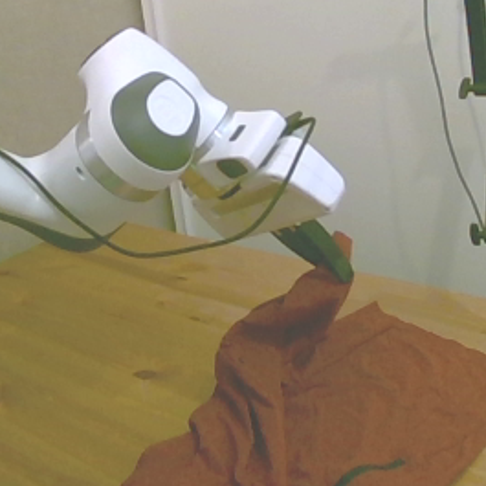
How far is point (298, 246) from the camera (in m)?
0.753
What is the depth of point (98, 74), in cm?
64.9
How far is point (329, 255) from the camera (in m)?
0.737
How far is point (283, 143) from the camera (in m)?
0.662
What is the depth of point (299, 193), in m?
0.662
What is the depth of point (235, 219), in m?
0.768
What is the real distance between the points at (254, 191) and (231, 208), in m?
0.058
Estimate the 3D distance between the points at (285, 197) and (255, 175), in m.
0.040
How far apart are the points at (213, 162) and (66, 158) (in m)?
0.136
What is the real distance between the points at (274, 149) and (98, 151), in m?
0.165
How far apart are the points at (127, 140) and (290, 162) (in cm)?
15.4
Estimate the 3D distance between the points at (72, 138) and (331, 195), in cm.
23.4
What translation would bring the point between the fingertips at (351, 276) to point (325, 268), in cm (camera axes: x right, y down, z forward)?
-2.8, -0.9, -0.5
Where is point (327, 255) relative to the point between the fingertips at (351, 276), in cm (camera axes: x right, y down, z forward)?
-2.9, -2.5, -2.5
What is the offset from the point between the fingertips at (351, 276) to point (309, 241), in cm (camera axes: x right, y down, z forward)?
-4.8, -4.1, -2.9
